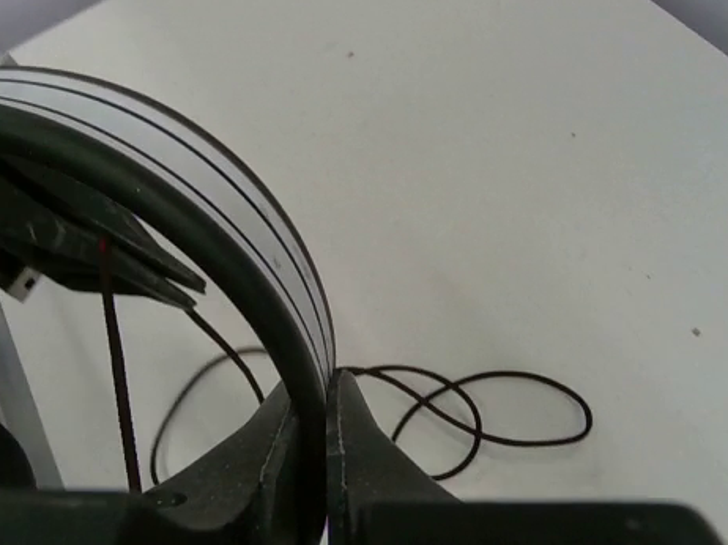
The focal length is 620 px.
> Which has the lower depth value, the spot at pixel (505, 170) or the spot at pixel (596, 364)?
spot at pixel (596, 364)
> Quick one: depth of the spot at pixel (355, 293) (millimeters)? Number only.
524
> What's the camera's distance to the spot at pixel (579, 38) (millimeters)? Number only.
627
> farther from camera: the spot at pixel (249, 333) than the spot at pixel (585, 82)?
Nope.
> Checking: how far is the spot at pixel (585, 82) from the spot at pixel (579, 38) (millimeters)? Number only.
58
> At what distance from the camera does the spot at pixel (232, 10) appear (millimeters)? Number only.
724
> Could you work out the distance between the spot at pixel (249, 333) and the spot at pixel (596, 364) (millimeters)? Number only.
278
